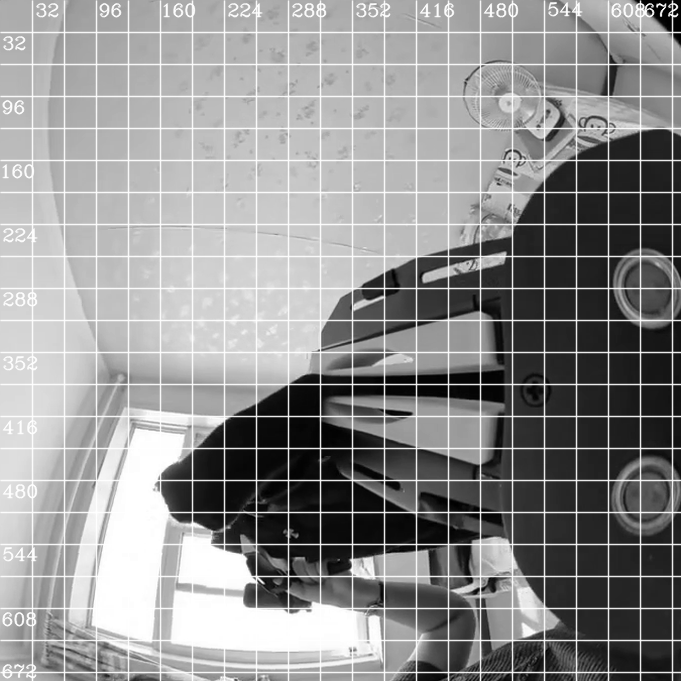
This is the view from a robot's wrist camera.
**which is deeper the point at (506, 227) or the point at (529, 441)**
the point at (506, 227)

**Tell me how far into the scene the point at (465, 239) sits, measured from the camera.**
~1.58 m

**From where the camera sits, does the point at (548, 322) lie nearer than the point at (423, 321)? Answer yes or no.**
yes

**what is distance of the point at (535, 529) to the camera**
~0.04 m

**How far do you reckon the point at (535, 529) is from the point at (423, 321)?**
~0.06 m

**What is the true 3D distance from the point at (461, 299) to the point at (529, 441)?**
~0.04 m

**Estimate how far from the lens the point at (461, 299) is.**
~0.07 m

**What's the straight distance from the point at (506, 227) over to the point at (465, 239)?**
~0.28 m

